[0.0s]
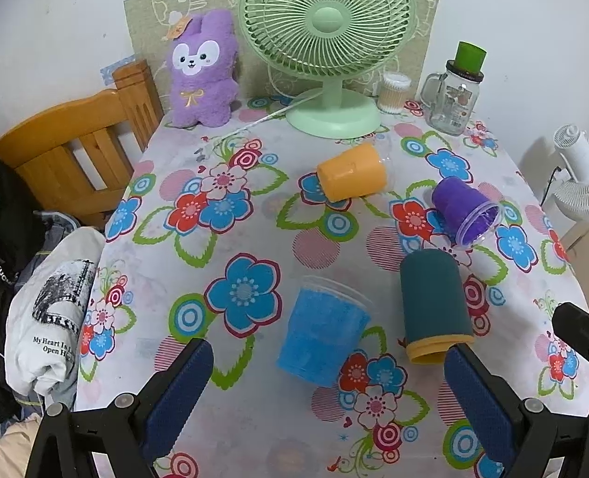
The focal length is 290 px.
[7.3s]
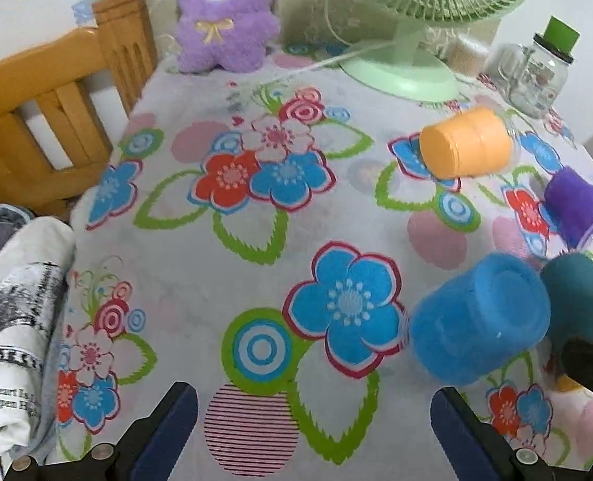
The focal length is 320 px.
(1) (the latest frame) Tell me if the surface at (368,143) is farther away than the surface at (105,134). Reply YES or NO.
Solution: NO
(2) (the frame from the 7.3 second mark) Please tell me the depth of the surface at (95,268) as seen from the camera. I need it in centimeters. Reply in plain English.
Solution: The scene depth at the surface at (95,268) is 22.2 cm.
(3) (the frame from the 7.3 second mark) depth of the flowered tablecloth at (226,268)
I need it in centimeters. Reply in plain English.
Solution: Seen from the camera, the flowered tablecloth at (226,268) lies at a depth of 22.4 cm.
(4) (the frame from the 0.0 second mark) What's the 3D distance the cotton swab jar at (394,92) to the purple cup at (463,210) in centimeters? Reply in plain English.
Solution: The distance separating the cotton swab jar at (394,92) and the purple cup at (463,210) is roughly 31.1 cm.
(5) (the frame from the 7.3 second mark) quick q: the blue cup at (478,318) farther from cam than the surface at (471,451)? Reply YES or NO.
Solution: YES
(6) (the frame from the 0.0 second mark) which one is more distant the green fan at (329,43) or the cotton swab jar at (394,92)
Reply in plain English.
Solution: Between the green fan at (329,43) and the cotton swab jar at (394,92), the one lying at greater depth is the cotton swab jar.
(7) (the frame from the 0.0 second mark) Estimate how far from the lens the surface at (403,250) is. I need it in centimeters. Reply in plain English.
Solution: The distance between the camera and the surface at (403,250) comes out to 32.5 cm.
